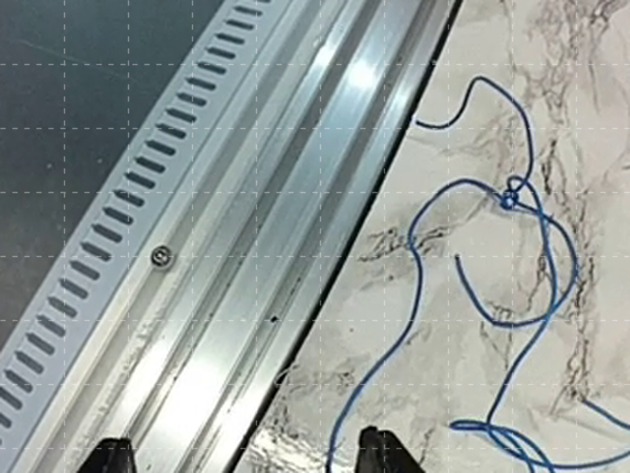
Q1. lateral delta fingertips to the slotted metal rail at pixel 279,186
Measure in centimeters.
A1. 1.7 cm to the right, roughly.

